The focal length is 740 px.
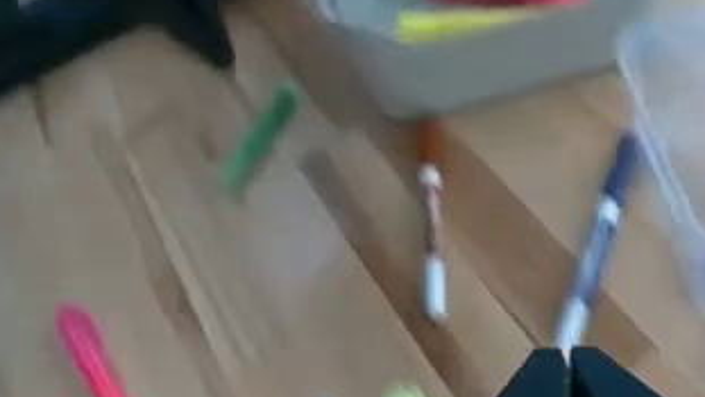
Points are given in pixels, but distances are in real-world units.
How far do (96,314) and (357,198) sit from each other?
156 mm

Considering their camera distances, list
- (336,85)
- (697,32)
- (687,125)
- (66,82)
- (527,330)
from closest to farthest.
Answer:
(527,330)
(687,125)
(697,32)
(336,85)
(66,82)

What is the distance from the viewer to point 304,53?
1.724 ft

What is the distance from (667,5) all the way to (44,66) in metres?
0.450

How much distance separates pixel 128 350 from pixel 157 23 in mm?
168

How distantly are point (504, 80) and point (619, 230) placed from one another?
0.396ft

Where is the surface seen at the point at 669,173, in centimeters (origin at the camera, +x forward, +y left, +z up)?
(36.4, -16.6, 1.4)

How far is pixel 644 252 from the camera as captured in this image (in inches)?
13.39

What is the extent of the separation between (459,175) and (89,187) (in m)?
0.243

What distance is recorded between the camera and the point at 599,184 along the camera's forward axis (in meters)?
0.374

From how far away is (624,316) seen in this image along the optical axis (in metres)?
0.323

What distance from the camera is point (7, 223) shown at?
51.1 centimetres

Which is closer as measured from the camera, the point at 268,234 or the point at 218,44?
the point at 218,44

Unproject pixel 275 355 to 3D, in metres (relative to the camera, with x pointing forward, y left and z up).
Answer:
(0.377, 0.037, -0.078)

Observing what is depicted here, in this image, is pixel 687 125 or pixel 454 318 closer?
pixel 454 318

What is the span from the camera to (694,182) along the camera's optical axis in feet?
1.164

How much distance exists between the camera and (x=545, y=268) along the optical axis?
35.4 centimetres

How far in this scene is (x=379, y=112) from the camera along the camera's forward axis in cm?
46.5

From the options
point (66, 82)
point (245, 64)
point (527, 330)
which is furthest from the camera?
point (66, 82)

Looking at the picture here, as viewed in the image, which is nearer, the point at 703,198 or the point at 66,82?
the point at 703,198

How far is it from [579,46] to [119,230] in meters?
0.293

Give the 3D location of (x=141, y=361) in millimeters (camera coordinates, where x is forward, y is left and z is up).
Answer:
(404, 106, -85)

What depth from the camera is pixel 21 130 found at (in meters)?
0.571
